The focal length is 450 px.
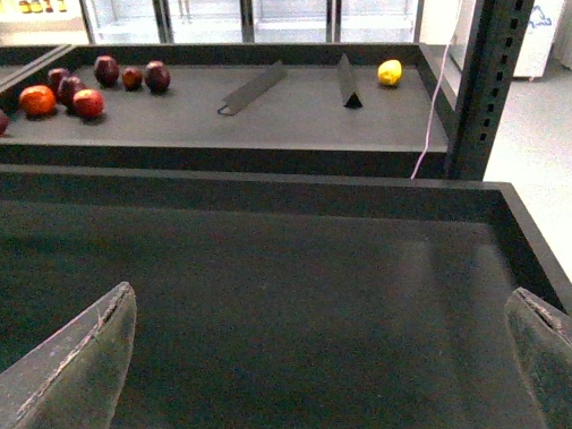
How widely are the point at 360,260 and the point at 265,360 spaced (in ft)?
0.769

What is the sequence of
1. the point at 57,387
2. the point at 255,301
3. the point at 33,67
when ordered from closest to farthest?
the point at 57,387, the point at 255,301, the point at 33,67

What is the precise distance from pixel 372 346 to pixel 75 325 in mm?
545

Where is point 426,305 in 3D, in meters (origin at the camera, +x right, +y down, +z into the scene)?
(0.198, 0.128, 0.641)

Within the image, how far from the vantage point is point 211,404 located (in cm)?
51.9

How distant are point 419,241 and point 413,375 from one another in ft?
0.864

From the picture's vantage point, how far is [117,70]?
1.386m

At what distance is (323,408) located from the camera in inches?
20.25

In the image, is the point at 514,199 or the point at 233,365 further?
the point at 514,199

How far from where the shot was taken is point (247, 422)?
0.501 m

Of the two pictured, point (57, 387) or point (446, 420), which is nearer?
point (57, 387)

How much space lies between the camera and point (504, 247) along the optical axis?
713mm

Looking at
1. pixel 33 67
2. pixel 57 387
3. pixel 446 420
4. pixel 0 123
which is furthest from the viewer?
pixel 33 67

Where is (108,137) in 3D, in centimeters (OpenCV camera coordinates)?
(-43.2, -18.7, 108.4)

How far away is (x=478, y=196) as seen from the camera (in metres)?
0.760

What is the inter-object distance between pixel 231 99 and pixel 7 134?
57.0cm

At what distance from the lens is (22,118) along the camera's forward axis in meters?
1.202

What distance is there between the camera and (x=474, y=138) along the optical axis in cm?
74.2

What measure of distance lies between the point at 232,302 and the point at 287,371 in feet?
0.451

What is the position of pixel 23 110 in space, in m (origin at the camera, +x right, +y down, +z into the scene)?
(-0.737, -0.293, 1.243)

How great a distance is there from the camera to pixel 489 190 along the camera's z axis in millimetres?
753

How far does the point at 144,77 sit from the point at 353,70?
658mm

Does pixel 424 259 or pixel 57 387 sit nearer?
pixel 57 387
